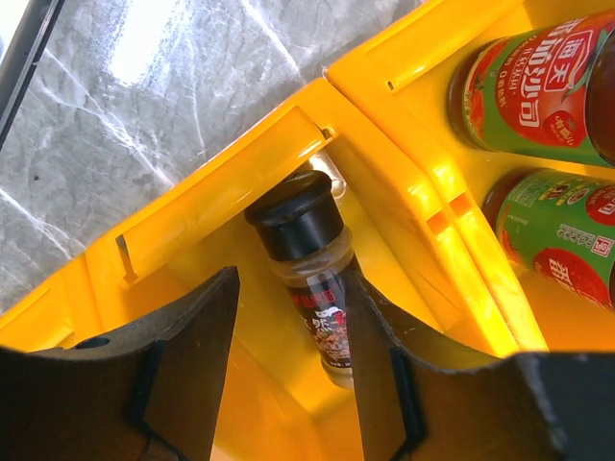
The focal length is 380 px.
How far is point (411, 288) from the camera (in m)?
0.22
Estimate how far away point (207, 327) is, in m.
0.10
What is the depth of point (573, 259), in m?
0.16
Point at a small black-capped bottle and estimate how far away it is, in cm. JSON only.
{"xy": [295, 218], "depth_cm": 15.6}
